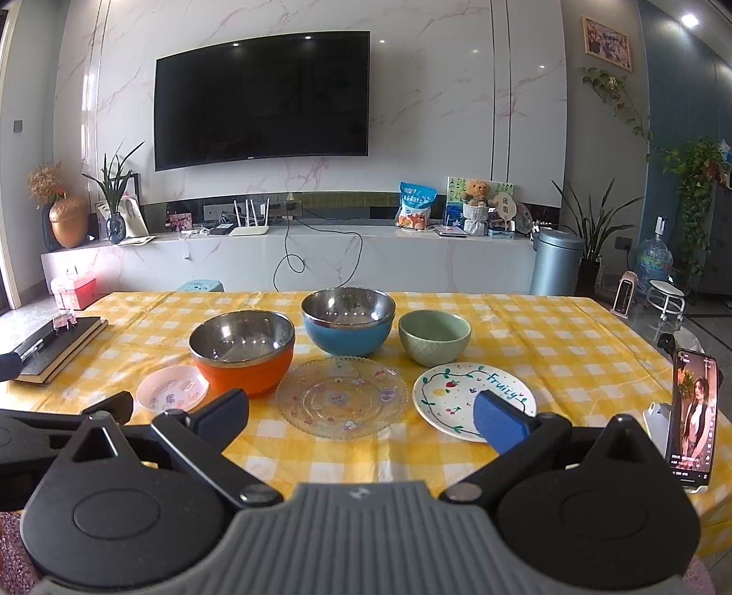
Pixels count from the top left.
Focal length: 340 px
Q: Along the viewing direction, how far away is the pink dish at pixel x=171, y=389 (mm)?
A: 380 millimeters.
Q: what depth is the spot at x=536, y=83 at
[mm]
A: 1574 millimeters.
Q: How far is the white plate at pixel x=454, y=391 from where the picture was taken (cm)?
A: 39.9 centimeters.
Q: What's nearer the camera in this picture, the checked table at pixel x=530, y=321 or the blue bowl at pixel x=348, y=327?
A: The blue bowl.
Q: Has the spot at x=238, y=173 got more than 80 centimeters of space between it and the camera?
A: Yep.
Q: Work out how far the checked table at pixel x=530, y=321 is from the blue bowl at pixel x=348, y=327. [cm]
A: 36.4 centimeters.
